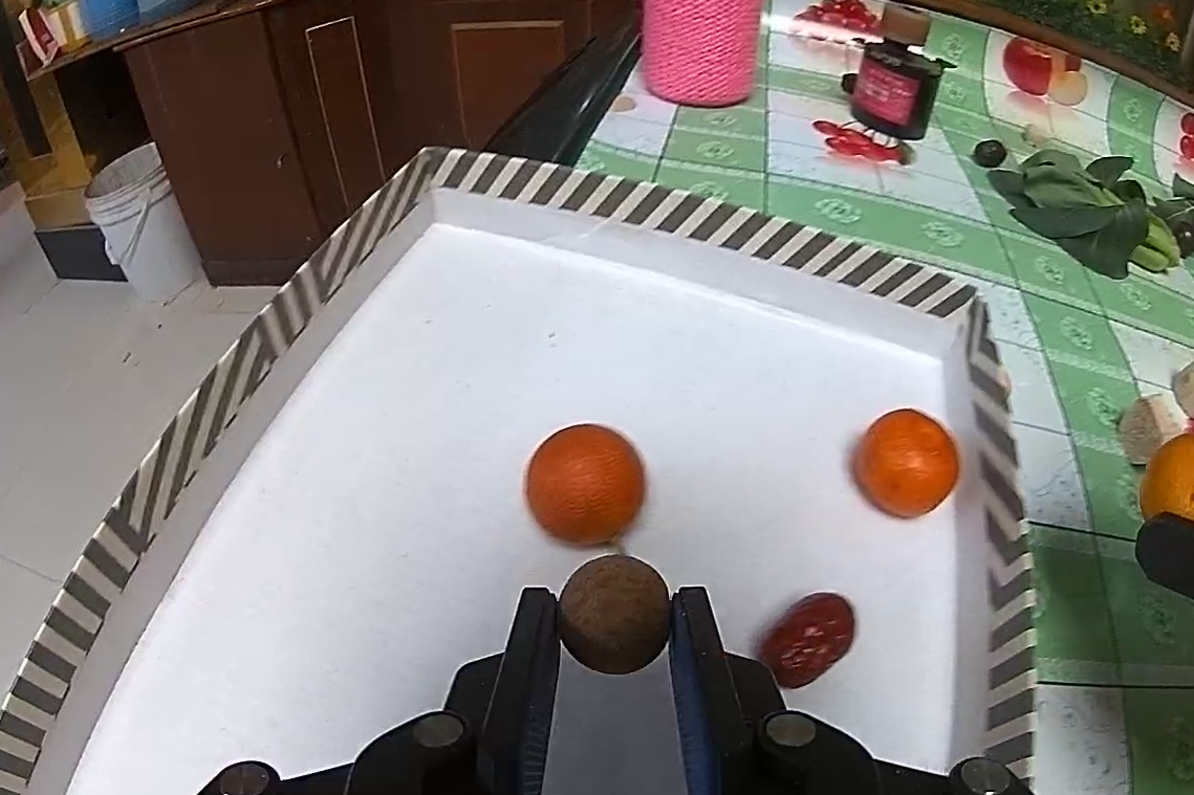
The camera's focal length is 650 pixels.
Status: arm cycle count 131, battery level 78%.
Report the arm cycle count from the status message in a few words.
131 cycles
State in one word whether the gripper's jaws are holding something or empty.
Holding
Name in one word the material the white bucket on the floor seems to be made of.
Plastic
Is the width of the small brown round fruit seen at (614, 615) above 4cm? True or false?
False
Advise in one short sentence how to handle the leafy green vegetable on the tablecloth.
Grip it gently by the thick stems so the leaves don't tear.
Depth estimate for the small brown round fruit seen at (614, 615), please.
10.9cm
